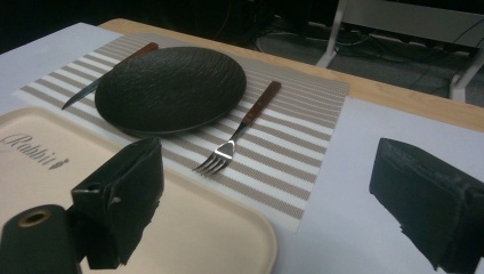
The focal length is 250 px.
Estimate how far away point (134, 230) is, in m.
0.071
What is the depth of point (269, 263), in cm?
19.8
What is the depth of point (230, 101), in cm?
32.6
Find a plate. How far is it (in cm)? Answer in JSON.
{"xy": [175, 88], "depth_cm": 36.7}
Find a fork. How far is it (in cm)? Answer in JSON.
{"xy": [220, 156], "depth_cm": 28.6}
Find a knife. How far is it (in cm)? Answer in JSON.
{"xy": [152, 47], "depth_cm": 45.6}
